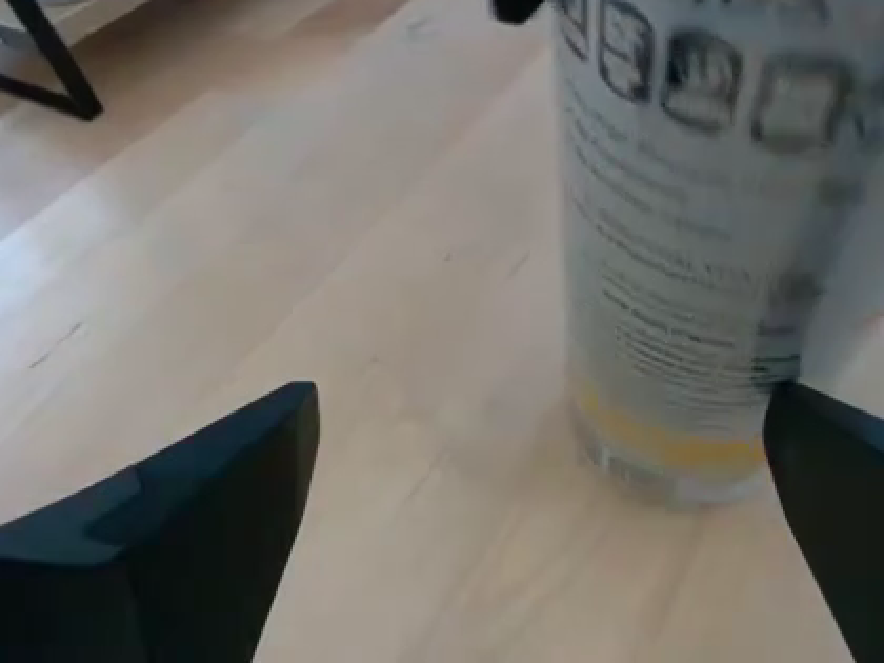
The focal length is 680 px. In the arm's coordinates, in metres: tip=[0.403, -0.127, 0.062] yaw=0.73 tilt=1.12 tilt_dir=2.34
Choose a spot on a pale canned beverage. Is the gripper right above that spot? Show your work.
Pale canned beverage: pixel (811, 51)
Spot straight below the gripper: (538, 579)
Offset right in the image ~ 0.029 m
Offset up in the image ~ 0.001 m
Image right, in the arm's axes = (cos(yaw), sin(yaw)) = (cos(0.73), sin(0.73)) = (0.745, 0.667)
Image up, in the arm's axes = (-sin(yaw), cos(yaw)) = (-0.667, 0.745)
Move = offset right * image right + offset up * image up = 0.029 * (0.745, 0.667) + 0.001 * (-0.667, 0.745) = (0.021, 0.020) m
Goal = tip + move = (0.403, -0.127) + (0.021, 0.020) = (0.424, -0.107) m
Distance to move = sqrt(0.021**2 + 0.020**2) = 0.029 m
Lined up (within 0.02 m)? 0.029 >= 0.02, so no
